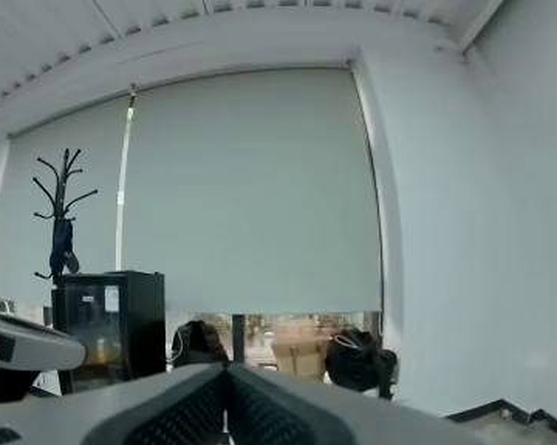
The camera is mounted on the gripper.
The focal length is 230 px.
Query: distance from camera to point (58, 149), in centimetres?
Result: 153.5 centimetres
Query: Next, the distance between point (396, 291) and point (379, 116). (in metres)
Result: 1.072 metres
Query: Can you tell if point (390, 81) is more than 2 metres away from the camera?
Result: No
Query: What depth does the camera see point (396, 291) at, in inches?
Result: 51.1 inches
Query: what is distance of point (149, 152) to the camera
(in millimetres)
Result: 1535 millimetres
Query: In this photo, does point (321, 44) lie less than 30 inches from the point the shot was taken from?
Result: No
